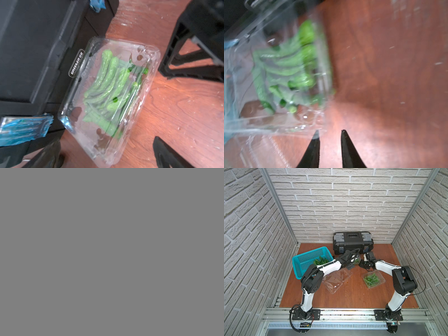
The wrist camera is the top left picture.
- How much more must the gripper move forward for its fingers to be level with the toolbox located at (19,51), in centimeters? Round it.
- 6 centimeters.
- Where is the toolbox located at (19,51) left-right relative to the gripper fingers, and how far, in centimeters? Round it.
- Left: 11 centimeters.
